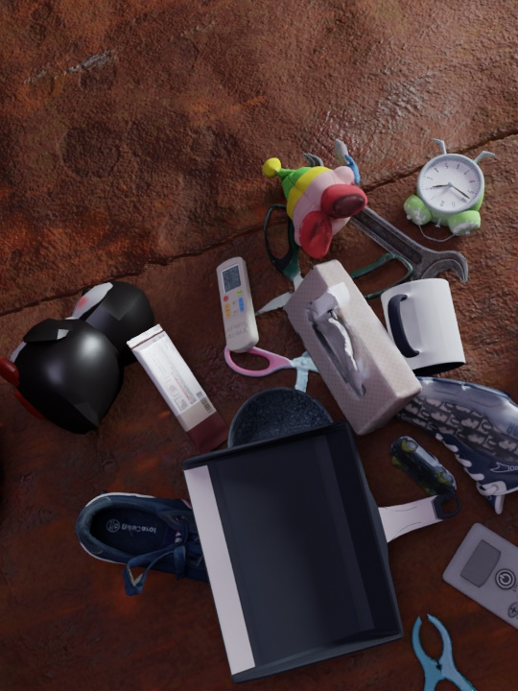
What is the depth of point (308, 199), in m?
1.007
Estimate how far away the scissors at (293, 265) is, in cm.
107.1
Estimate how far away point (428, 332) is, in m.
0.954
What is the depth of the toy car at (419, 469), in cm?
99.1
